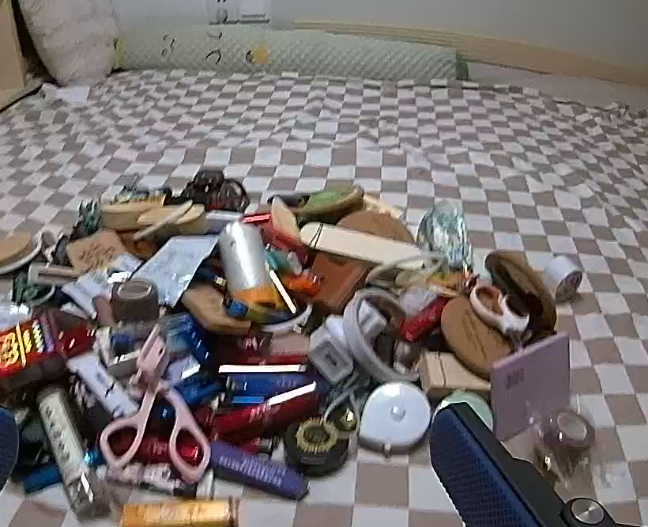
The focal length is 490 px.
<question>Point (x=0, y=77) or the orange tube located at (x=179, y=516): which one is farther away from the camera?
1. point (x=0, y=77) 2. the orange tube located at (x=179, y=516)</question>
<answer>1. point (x=0, y=77)</answer>
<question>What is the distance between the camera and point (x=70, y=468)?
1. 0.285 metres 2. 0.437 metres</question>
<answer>1. 0.285 metres</answer>
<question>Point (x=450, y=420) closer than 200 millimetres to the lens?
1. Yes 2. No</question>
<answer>1. Yes</answer>
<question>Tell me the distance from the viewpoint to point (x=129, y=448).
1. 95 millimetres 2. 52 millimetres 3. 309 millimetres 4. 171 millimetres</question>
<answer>3. 309 millimetres</answer>
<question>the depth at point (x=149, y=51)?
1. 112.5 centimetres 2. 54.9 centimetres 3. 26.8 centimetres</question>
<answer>1. 112.5 centimetres</answer>
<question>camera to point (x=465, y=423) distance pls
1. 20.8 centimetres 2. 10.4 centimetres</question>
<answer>2. 10.4 centimetres</answer>
